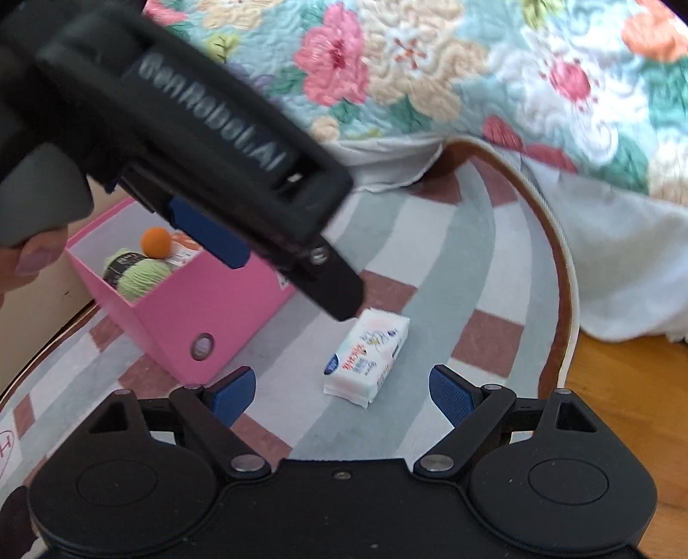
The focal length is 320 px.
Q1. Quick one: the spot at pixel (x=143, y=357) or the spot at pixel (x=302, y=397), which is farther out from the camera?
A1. spot at pixel (x=143, y=357)

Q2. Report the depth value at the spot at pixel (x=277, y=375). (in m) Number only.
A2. 0.273

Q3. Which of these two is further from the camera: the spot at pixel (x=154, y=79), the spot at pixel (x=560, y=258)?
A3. spot at pixel (x=560, y=258)

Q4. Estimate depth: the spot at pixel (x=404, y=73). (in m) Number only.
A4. 0.269

